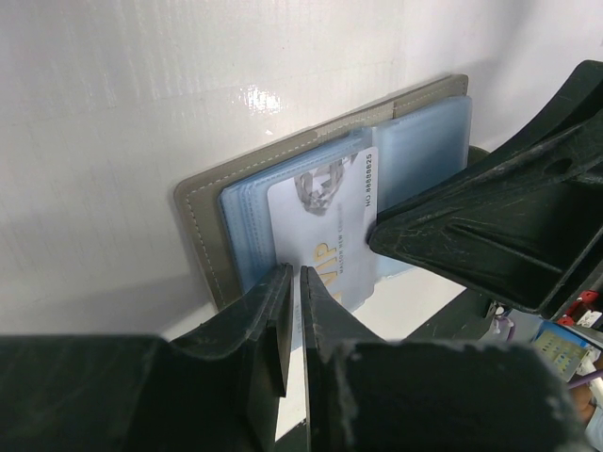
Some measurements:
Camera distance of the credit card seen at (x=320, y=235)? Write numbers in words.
sixteen centimetres
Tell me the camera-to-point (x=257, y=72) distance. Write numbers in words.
twelve centimetres
